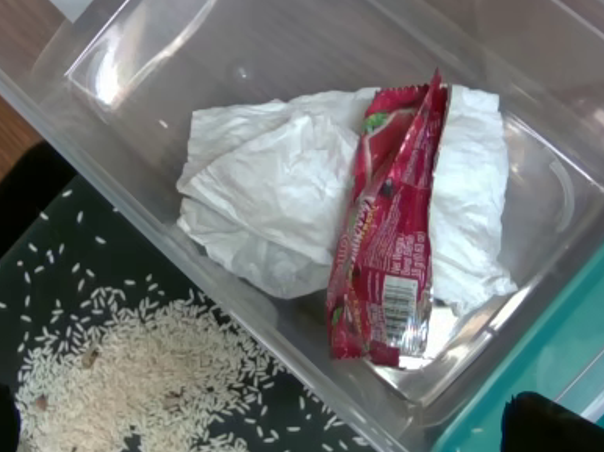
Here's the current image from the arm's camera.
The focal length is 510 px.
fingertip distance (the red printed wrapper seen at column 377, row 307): 15.2 cm
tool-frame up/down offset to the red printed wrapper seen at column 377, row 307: down 6.3 cm
